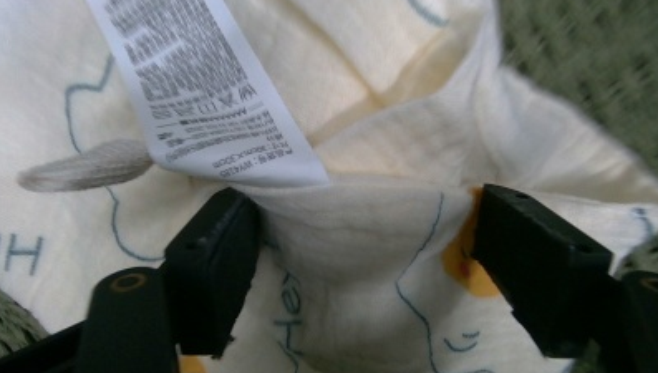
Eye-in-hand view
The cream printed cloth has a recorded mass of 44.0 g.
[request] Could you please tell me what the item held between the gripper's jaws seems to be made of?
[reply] Soft woven fabric
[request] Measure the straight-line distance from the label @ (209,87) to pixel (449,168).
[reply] Around 6.4 cm, point to point.
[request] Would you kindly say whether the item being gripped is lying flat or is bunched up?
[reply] Bunched up and creased
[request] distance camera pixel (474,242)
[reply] 9.4 cm.
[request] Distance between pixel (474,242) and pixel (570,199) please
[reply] Straight line: 2.6 cm.
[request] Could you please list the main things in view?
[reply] Cream printed cloth, white printed tag, grey loop, black gripper jaws, green textured surface
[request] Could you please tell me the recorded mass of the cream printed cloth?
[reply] 44.0 g
